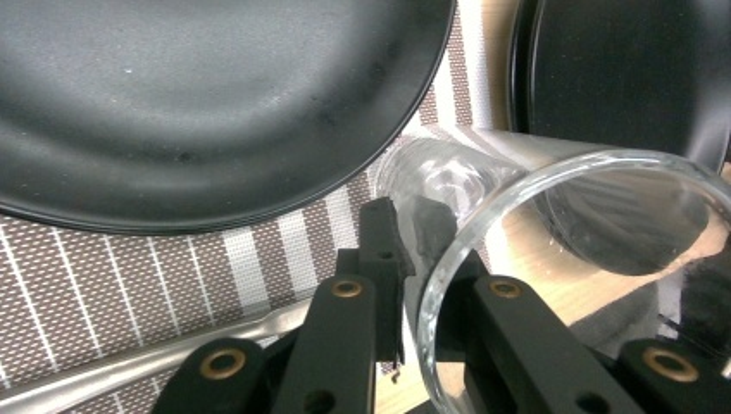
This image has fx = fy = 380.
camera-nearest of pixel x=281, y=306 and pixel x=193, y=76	Pixel x=193, y=76
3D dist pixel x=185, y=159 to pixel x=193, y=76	3.0 centimetres
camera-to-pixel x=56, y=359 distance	13.0 centimetres
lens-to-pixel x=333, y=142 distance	14.7 centimetres
